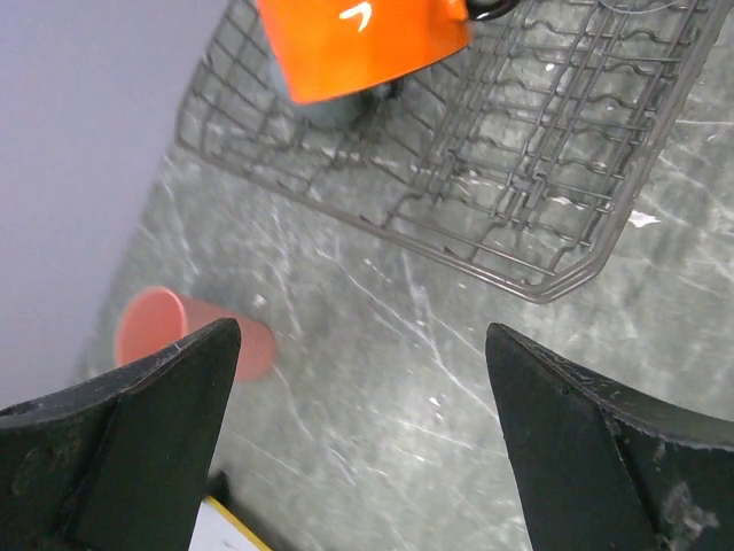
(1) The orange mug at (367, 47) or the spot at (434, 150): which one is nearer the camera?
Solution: the orange mug at (367, 47)
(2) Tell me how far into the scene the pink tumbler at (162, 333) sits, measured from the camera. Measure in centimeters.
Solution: about 42.2 centimeters
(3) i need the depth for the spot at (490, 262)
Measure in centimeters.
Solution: about 38.3 centimeters
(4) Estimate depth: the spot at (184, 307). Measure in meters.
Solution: about 0.367 meters
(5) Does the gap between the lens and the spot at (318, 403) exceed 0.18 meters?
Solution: yes
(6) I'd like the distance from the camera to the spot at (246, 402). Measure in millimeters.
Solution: about 470 millimeters
